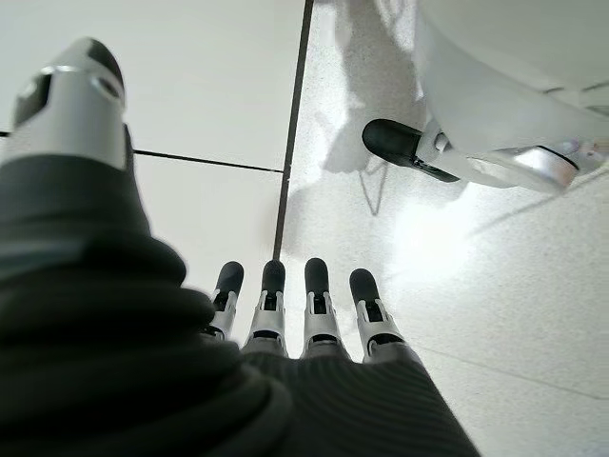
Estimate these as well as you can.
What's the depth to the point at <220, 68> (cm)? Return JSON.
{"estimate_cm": 32.3}
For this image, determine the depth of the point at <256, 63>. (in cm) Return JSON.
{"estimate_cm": 38.9}
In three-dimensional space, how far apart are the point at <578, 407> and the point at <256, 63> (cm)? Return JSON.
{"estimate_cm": 73.2}
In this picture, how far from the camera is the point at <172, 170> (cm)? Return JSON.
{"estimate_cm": 28.8}
